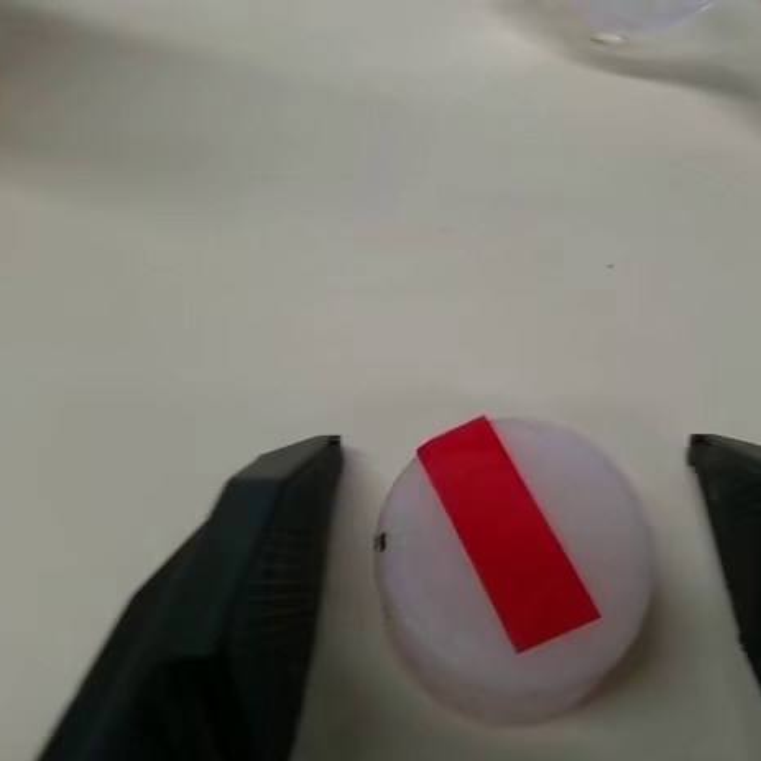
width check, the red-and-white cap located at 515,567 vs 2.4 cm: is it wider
yes
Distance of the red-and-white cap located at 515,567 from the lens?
about 8.2 cm
